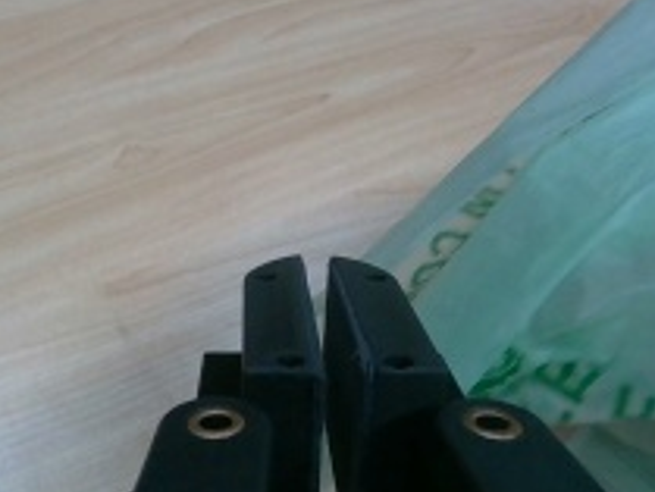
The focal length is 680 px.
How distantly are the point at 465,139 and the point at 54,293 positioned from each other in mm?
205

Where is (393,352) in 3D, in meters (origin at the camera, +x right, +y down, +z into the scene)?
(0.008, 0.013, 0.083)

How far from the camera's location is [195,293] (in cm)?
25.2

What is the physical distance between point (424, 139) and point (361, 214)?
6.2 cm

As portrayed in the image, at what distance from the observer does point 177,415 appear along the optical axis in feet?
0.24

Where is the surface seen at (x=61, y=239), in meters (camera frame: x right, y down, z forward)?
(-0.102, -0.003, 0.251)

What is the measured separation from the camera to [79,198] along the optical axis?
10.43 inches

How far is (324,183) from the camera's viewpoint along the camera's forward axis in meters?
0.30

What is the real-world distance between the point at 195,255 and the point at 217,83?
0.335 ft

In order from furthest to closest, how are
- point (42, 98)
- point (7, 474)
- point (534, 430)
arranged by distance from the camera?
point (42, 98) > point (7, 474) > point (534, 430)

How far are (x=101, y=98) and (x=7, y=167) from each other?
0.185 feet

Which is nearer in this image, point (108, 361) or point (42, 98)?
point (108, 361)

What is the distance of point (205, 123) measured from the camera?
306 mm

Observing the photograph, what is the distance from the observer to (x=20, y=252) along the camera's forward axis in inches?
9.61

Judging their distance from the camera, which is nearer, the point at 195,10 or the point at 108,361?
the point at 108,361

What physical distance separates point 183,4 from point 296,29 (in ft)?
0.20

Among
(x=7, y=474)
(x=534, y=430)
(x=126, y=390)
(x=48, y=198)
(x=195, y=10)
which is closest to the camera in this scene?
(x=534, y=430)

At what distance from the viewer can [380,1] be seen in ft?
1.30

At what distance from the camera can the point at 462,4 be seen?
41.3 cm

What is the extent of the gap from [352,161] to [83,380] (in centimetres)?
15.6

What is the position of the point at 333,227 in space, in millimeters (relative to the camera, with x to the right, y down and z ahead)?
(2, -8, 288)

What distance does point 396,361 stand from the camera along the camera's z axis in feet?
0.27

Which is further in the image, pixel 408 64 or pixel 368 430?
pixel 408 64
